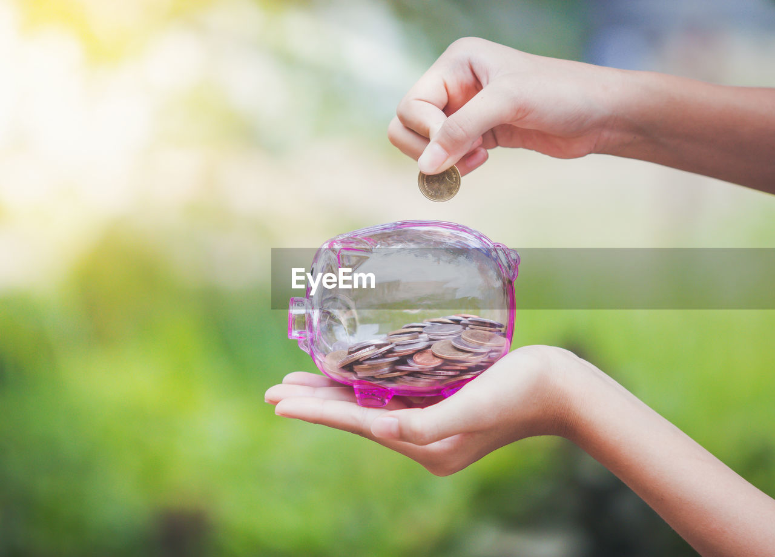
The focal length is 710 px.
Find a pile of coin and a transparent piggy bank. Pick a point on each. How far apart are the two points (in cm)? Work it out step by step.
Pile of coin: pixel (424, 352), depth ≈ 34.5 cm
Transparent piggy bank: pixel (406, 309), depth ≈ 35.0 cm
Difference in the image plane ≈ 2.3 cm
Depth difference = 35.0 - 34.5 = 0.5 cm
Distance = √(difference in the image plane² + depth difference²) = √(2.3² + 0.5²) = 2.4 cm
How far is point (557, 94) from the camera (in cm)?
39.9
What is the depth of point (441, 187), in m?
0.405
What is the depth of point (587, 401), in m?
0.337
